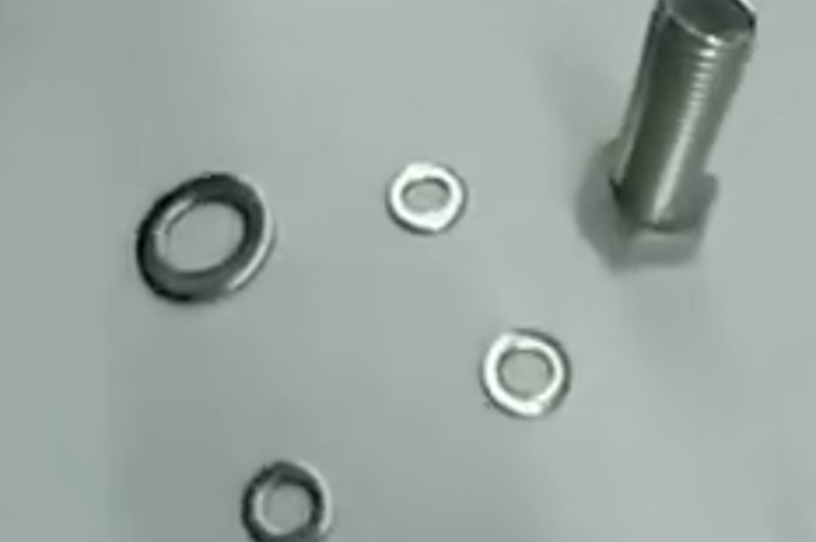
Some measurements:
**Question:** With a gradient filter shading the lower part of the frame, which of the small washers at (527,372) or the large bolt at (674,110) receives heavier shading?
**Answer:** the small washers

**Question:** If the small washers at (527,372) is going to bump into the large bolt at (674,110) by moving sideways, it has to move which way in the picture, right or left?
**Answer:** right

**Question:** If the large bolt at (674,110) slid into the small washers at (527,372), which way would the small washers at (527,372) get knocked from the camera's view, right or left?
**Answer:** left

